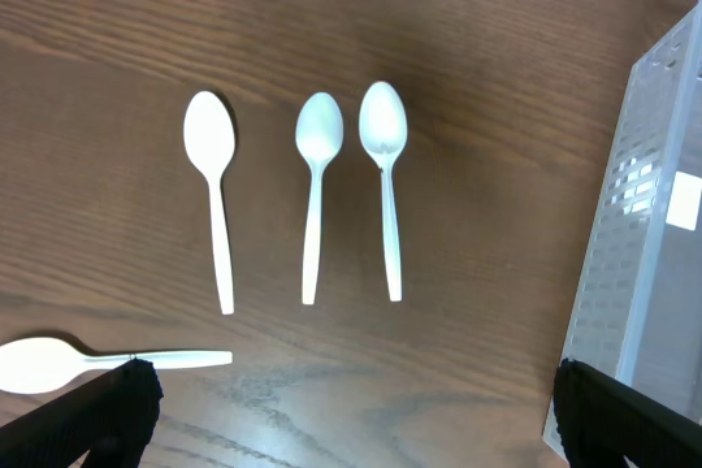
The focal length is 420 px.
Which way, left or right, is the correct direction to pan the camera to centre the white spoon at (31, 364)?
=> Left
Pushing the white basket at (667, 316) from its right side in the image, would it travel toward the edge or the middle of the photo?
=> The middle
